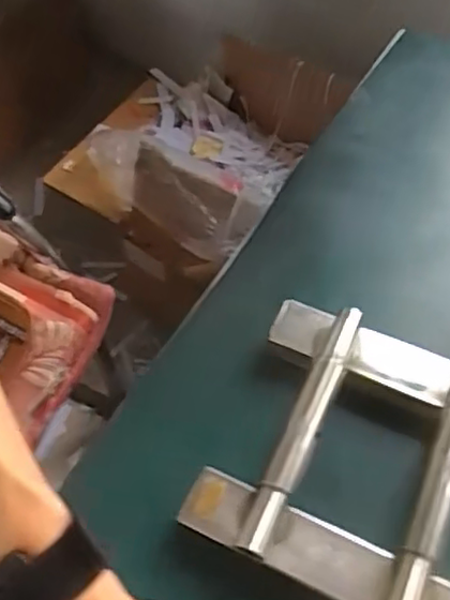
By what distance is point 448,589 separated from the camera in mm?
420

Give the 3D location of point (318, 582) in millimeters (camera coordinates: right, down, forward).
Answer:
(56, 166, 426)

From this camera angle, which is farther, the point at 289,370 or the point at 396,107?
the point at 396,107

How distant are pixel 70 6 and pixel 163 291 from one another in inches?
29.16

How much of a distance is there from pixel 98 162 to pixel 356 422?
2.521 feet

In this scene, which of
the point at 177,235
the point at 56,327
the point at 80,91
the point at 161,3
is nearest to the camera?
the point at 56,327

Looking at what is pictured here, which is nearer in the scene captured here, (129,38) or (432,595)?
(432,595)

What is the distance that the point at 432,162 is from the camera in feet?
2.00

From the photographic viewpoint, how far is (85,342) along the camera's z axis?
0.83m

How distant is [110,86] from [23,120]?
248mm

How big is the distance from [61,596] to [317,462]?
25.0 centimetres

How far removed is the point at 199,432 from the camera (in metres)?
0.50

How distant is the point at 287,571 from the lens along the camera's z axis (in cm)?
43.0

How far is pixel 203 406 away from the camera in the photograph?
20.72 inches

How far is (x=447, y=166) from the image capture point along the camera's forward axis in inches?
23.98

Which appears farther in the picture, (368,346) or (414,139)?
(414,139)

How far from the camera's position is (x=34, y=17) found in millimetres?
1578

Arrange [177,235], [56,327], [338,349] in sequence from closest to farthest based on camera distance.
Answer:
[338,349]
[56,327]
[177,235]

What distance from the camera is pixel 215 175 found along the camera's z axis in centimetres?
102.3

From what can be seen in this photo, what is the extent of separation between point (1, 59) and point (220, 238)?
3.201ft

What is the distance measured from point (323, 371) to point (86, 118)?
137.7cm

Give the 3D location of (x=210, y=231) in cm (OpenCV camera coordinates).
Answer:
(-2.1, -10.0, 99.3)

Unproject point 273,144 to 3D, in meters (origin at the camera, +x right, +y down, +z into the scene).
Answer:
(0.090, -0.287, 1.241)
